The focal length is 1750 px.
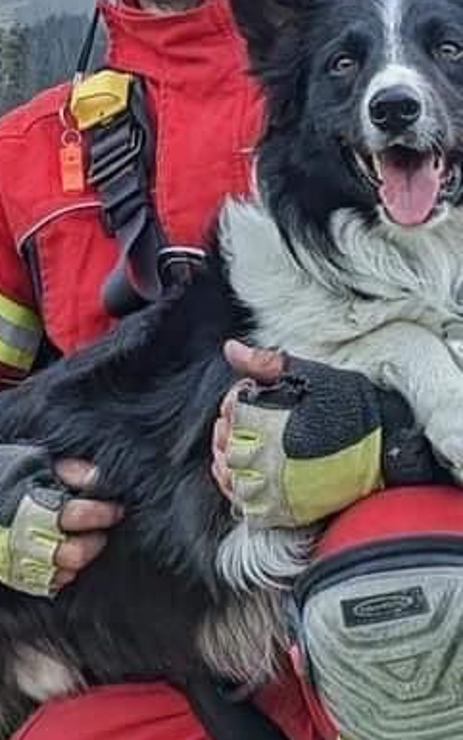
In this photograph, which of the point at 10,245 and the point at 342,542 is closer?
the point at 342,542

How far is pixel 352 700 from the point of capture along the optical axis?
210 cm

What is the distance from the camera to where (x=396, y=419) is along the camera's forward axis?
2.17 m

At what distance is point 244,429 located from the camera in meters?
2.17

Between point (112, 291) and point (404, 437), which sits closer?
point (404, 437)

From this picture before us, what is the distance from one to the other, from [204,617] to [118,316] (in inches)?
18.1

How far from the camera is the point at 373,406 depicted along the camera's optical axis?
2.15m

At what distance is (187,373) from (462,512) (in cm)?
52

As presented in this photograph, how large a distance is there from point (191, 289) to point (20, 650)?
590 millimetres

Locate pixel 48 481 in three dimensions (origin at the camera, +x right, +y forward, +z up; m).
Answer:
(-0.24, 2.36, -0.15)

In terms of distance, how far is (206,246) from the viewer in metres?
2.56

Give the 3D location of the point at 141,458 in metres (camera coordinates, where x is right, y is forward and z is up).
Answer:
(-0.13, 2.48, -0.12)

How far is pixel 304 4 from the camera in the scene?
2.41 metres

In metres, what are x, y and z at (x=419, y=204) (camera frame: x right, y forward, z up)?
(0.25, 2.32, 0.22)

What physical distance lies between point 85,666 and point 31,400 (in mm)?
398

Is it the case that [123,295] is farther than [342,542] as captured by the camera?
Yes

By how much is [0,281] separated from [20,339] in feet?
0.35

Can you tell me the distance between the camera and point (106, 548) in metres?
2.52

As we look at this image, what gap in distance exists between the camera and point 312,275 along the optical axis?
7.94ft

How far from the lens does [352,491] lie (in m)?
2.16

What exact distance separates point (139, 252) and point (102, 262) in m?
0.09
